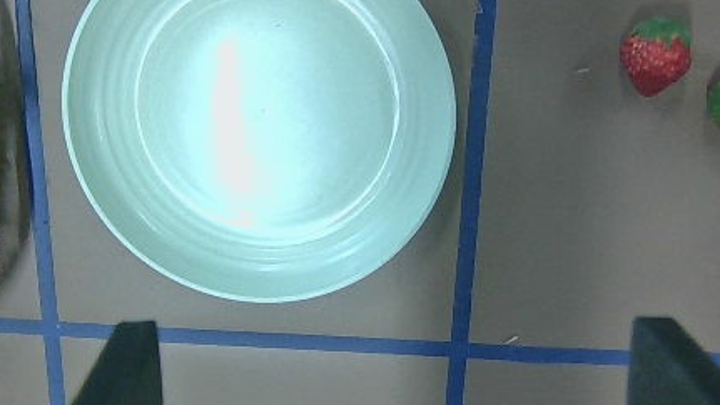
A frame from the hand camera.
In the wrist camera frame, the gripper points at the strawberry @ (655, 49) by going up.
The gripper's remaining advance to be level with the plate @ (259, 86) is 252 millimetres.
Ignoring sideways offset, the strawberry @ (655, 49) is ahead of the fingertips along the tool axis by 222 millimetres.
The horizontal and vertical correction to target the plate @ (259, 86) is 57 millimetres left and 18 millimetres up.
